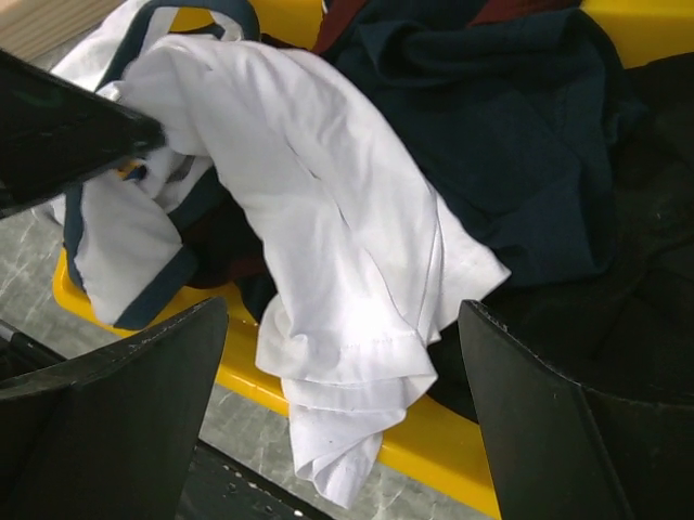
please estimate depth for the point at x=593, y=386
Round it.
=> 7 centimetres
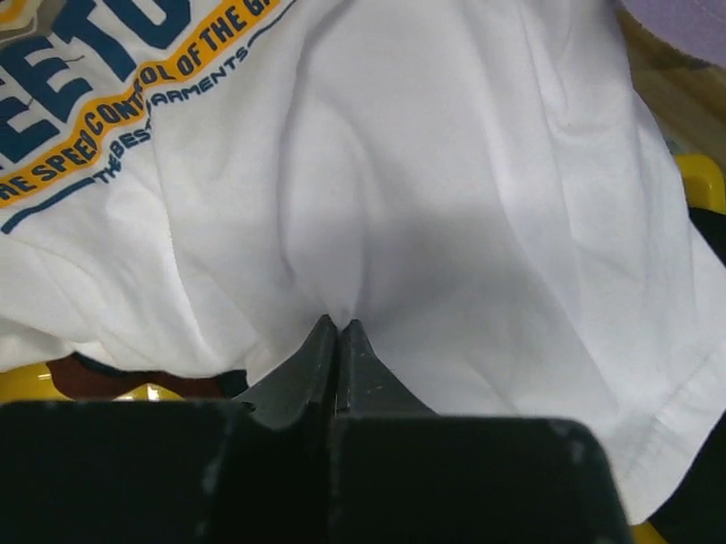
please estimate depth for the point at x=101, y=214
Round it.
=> 14 centimetres
